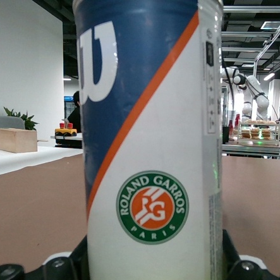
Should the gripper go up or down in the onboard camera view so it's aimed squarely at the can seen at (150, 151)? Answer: up
